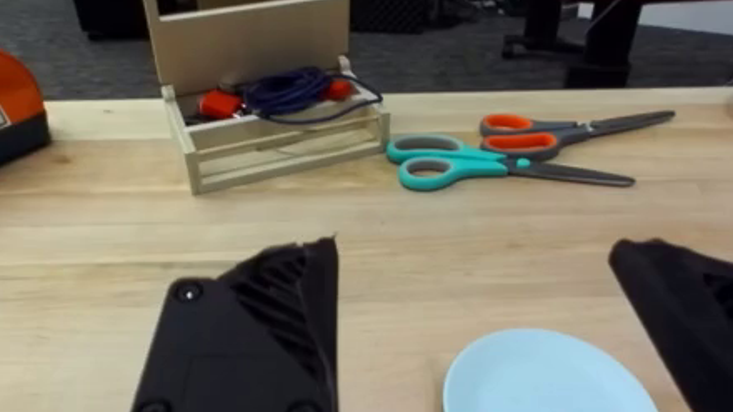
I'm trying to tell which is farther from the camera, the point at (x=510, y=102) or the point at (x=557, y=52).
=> The point at (x=557, y=52) is further.
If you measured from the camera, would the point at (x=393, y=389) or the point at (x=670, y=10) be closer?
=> Closer: the point at (x=393, y=389)
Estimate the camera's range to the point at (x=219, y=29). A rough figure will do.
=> It's 0.5 m away.
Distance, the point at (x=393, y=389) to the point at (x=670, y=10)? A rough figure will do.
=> Close to 3.4 m.
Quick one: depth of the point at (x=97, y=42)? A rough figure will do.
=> Approximately 3.1 m.
